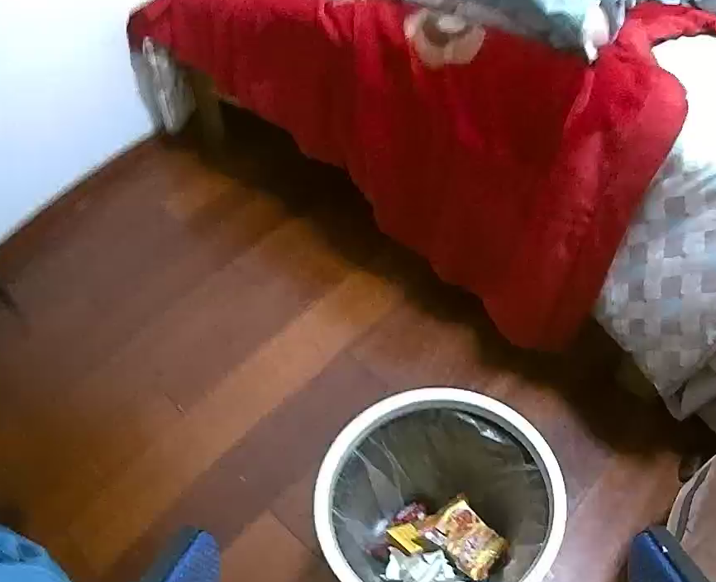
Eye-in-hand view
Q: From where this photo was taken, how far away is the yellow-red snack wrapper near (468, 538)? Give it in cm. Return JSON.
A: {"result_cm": 55.1}
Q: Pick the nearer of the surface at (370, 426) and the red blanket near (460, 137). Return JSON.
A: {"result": "surface at (370, 426)"}
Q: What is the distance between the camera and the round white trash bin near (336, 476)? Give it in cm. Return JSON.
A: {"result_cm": 47.7}
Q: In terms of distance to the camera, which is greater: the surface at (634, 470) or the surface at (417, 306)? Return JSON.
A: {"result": "surface at (417, 306)"}
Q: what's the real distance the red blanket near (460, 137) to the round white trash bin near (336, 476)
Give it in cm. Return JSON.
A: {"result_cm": 48.6}
